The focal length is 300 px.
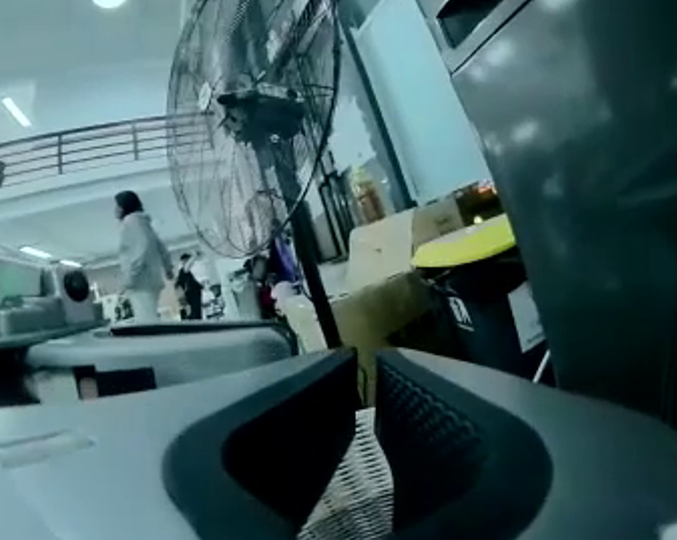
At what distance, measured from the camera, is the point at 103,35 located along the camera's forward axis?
3.320 m

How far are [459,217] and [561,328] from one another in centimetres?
114.8

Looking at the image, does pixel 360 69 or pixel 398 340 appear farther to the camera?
pixel 360 69

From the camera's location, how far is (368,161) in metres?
1.909

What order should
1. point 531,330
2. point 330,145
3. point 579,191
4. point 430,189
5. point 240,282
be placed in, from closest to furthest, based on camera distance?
1. point 579,191
2. point 531,330
3. point 430,189
4. point 330,145
5. point 240,282

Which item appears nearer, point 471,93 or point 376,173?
point 471,93

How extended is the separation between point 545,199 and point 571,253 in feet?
0.102

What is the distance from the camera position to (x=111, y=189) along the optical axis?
3886mm

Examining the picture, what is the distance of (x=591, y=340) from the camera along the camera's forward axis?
13.4cm

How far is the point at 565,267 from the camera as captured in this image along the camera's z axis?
135mm

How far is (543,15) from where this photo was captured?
88 mm

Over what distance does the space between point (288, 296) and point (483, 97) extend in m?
2.822

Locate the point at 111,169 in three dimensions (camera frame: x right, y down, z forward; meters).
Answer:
(-3.398, -1.313, 3.809)

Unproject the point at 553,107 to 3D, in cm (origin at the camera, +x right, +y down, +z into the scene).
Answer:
(10.0, -7.2, 10.7)

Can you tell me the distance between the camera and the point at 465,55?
5.37 inches

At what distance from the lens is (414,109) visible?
146.8 centimetres

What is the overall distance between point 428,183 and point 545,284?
1552 mm

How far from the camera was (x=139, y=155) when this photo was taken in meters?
4.170

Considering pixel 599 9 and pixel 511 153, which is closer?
pixel 599 9

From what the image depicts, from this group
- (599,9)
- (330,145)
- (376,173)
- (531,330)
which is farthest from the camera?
(330,145)

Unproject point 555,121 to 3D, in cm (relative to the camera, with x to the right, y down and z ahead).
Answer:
(10.2, -6.6, 10.9)

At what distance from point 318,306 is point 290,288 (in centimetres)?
220.8

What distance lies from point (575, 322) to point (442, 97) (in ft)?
4.905
